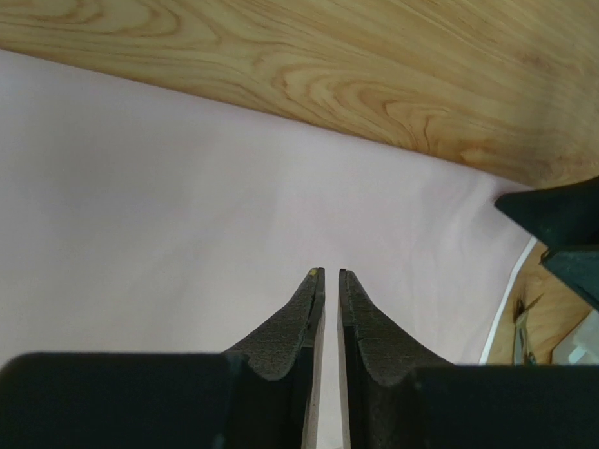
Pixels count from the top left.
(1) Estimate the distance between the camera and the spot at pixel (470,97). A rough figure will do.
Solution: Roughly 291 mm
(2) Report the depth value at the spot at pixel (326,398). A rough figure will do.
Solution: Roughly 295 mm
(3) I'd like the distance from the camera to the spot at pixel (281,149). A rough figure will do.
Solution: Roughly 222 mm
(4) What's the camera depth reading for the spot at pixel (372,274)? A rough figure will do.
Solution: Roughly 286 mm
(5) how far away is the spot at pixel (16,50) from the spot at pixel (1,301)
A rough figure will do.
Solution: Roughly 96 mm
